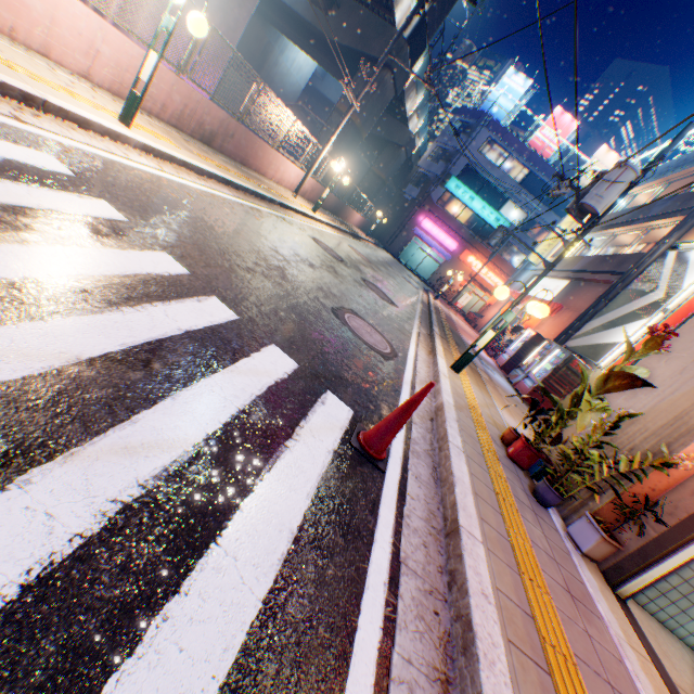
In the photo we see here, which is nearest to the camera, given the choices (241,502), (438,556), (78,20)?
(241,502)

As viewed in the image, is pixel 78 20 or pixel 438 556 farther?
pixel 78 20

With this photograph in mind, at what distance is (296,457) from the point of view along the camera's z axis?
7.92 feet

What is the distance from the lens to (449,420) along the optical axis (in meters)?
4.61

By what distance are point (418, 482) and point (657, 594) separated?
124 inches

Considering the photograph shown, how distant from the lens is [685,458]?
353 centimetres

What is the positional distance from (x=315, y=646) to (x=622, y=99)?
101 meters

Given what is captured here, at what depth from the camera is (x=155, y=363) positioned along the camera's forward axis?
87.9 inches

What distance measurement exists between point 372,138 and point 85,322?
36743 millimetres

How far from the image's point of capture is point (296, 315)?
4594mm

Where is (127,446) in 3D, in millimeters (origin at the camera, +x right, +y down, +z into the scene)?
(-1065, 481, 1683)

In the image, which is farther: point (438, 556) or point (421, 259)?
point (421, 259)

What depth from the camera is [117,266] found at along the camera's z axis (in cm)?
280

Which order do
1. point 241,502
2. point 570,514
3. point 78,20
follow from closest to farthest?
point 241,502, point 570,514, point 78,20

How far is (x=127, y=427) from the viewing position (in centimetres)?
176

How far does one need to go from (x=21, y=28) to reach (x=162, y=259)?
5032 mm

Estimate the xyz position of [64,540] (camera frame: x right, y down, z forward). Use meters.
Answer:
(-1.02, 0.70, 1.25)

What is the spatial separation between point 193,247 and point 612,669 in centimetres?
536

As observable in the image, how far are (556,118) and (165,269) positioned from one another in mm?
43897

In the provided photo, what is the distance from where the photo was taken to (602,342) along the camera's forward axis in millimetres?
11023

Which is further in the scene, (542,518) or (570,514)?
(570,514)

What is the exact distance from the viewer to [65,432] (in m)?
1.55

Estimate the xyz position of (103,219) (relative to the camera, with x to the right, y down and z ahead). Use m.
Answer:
(-2.27, -1.19, 3.24)
